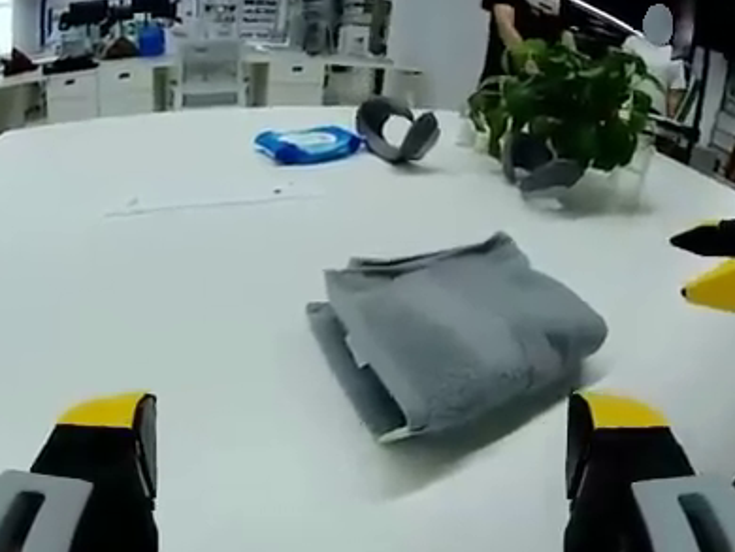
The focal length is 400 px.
### The spot at x=507, y=411 vs the table @ x=74, y=270: is the first one nearer the camera?
A) No B) Yes
B

### is the towel @ x=458, y=334 more distant from the lens than the plant @ x=562, y=98
A) No B) Yes
A

### Along the viewing direction, how far away is the blue packet @ x=308, y=142?
A) 322 mm B) 670 mm C) 1391 mm
B

